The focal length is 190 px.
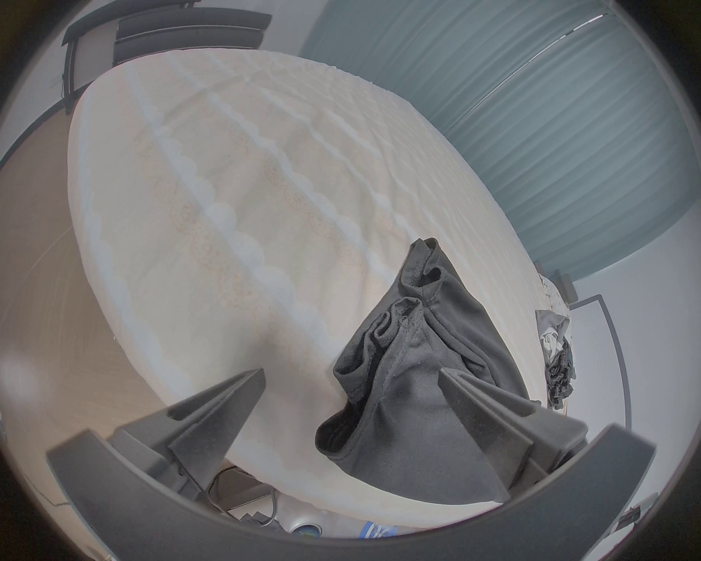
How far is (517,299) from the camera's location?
1.326 ft

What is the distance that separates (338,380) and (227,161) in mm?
175

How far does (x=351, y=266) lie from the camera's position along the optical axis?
0.142 metres

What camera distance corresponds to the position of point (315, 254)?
0.427ft

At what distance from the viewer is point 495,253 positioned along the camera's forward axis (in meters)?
0.406

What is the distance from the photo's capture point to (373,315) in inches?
5.37

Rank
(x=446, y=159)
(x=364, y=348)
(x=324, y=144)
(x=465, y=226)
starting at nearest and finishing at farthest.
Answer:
(x=364, y=348), (x=324, y=144), (x=465, y=226), (x=446, y=159)

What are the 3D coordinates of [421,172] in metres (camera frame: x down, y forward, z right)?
(-0.205, 0.319, 0.139)

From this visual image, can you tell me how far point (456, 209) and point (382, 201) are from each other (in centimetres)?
24.8

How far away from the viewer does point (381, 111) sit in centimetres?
39.8

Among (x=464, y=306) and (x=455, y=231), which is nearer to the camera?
(x=464, y=306)

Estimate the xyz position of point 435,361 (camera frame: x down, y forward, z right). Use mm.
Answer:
(69, 145, 73)

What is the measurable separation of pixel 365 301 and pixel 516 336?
15.46 inches

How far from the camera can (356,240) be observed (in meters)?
0.155

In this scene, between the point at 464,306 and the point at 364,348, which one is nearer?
the point at 364,348

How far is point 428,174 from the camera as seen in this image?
1.116ft

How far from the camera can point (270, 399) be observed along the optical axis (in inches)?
3.28

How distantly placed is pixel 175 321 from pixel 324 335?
81mm

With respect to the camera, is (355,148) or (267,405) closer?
(267,405)

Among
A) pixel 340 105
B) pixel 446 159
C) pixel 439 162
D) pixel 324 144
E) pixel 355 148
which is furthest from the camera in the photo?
pixel 446 159

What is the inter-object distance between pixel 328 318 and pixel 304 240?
56 millimetres

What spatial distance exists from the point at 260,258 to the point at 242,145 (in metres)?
0.112

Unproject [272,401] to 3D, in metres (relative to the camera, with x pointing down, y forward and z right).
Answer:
(0.062, 0.084, -0.039)
